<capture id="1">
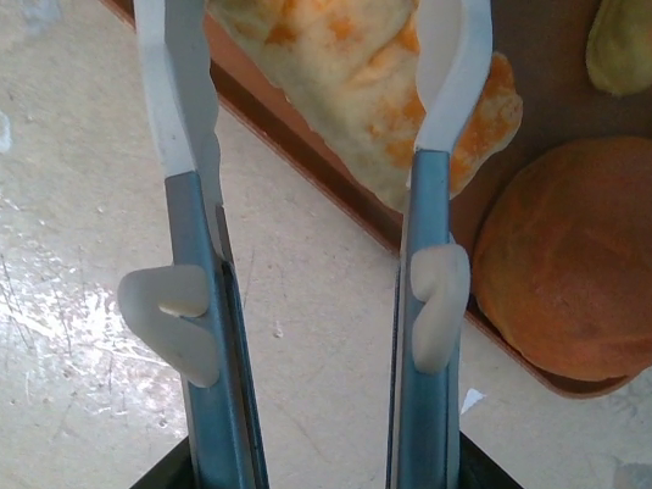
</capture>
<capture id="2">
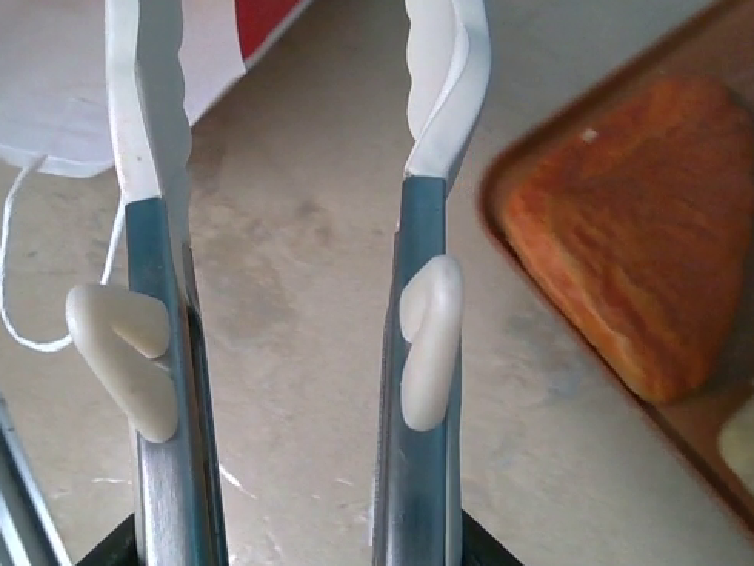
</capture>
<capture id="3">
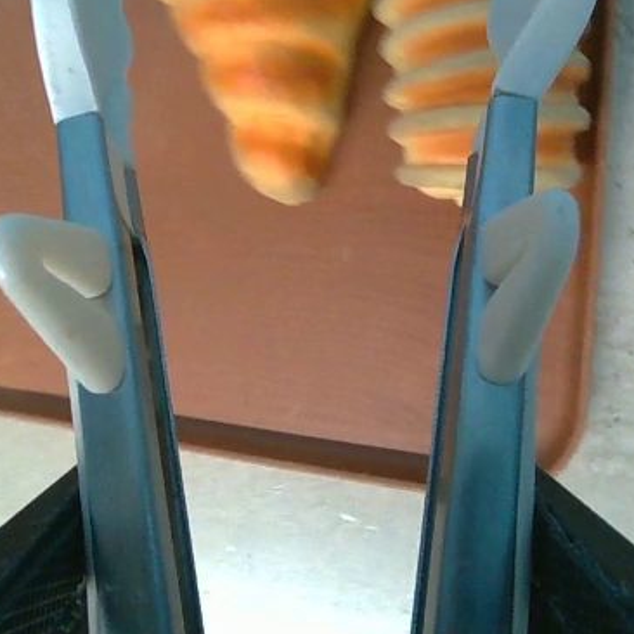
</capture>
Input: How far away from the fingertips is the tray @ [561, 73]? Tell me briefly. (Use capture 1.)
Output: Estimated at 17.1 cm.
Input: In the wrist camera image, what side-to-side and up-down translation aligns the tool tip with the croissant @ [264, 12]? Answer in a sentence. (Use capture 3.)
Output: Correction is 1.4 cm to the left and 4.0 cm up.
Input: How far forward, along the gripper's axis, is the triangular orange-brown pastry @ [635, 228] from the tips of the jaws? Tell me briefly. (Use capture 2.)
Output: 15.8 cm along the approach axis.
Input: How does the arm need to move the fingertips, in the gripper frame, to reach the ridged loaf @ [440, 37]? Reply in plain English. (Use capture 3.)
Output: 4.2 cm to the right, 3.7 cm up and 14.7 cm forward, relative to the hand.
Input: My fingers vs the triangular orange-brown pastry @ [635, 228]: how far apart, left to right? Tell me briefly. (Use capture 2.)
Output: Something like 13.2 cm to the right.
